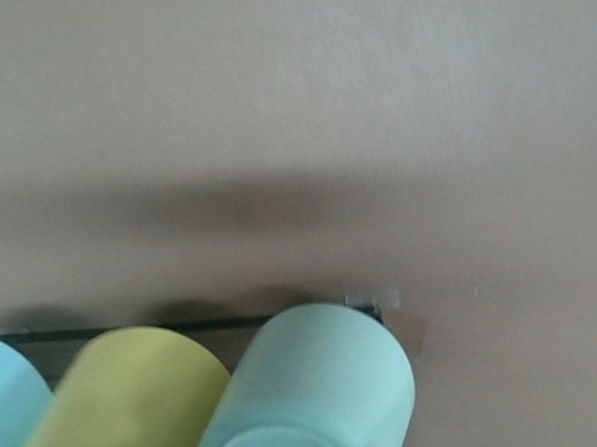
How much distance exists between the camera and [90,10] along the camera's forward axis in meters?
0.297

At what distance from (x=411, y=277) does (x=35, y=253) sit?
0.683 ft

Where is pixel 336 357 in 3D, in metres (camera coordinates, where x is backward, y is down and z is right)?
(-0.189, 0.046, 0.013)

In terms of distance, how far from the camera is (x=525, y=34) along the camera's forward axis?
28.4cm

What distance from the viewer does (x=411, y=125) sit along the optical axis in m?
0.295

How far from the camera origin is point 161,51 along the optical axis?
298 mm

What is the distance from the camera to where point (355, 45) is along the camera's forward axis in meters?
0.291

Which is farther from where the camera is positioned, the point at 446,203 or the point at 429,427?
the point at 429,427

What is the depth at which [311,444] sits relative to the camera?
0.158 meters

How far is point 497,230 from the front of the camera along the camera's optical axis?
0.986ft

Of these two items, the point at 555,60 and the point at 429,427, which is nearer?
the point at 555,60

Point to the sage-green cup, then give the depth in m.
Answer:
(308, 430), 0.158 m

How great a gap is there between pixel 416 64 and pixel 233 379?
0.606 feet

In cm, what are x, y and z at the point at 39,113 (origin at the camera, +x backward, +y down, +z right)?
(-30.7, -5.6, -13.4)

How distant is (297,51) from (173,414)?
0.187 meters

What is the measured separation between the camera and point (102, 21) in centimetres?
29.7

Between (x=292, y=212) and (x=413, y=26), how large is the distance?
112 millimetres
